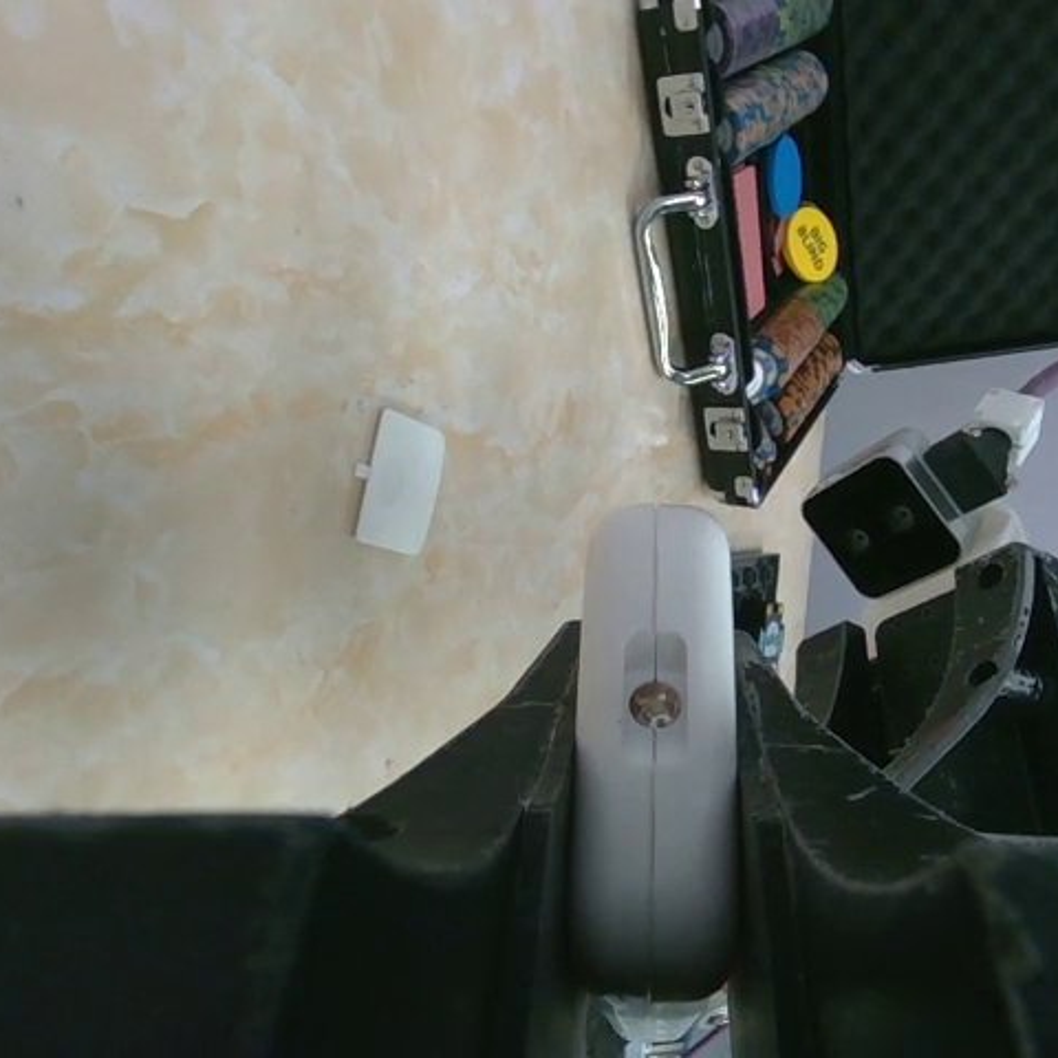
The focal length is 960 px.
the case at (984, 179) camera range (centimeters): 68.0
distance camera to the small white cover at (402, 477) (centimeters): 35.2
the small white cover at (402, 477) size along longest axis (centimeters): 5.0
